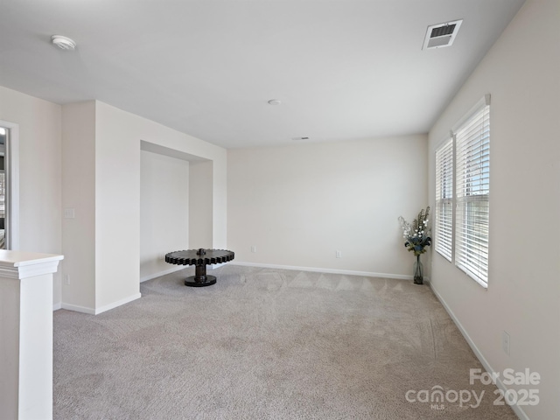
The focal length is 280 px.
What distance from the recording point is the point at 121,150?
11.6 feet

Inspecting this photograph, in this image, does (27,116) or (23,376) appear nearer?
(23,376)

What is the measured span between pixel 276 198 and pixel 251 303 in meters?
2.52

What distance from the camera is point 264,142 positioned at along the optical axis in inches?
208

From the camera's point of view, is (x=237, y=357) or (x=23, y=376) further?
(x=237, y=357)

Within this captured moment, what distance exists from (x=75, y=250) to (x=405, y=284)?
15.4 feet

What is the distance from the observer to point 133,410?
5.65ft

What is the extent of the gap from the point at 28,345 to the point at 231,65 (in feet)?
7.56

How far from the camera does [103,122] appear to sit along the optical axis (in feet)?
10.8

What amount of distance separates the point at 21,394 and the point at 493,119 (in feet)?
11.0

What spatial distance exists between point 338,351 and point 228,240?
4.01 metres

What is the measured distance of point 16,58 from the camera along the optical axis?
228cm

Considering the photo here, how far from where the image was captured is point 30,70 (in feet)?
8.20

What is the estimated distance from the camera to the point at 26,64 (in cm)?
238

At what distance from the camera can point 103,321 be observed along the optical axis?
3043mm

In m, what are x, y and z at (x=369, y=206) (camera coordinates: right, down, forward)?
(1.62, -0.06, 5.03)

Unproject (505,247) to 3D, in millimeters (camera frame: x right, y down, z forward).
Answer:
(1518, 250, 1875)

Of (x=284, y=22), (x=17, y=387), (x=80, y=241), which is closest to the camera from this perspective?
(x=17, y=387)

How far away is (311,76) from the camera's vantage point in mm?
2600

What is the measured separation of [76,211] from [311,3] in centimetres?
336

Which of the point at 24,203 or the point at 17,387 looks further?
the point at 24,203

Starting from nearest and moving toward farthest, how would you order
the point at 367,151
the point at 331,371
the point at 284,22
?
1. the point at 284,22
2. the point at 331,371
3. the point at 367,151

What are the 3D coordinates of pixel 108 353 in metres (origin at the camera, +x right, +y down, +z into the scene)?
(-1.48, 1.23, 2.40)
